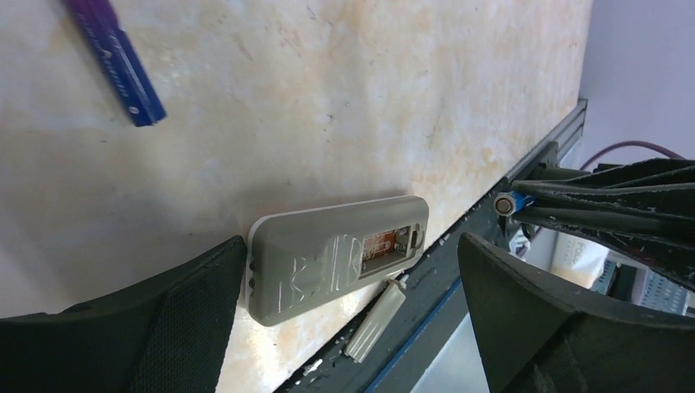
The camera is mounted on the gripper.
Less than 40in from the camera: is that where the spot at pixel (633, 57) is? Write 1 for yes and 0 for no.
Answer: 1
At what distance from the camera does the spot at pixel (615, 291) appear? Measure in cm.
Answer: ~73.6cm
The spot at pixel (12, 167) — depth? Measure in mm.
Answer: ~94mm
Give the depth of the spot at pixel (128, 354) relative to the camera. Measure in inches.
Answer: ~2.7in
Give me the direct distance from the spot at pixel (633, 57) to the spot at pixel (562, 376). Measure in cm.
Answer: ~69.5cm
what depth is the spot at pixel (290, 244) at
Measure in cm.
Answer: ~14.8cm
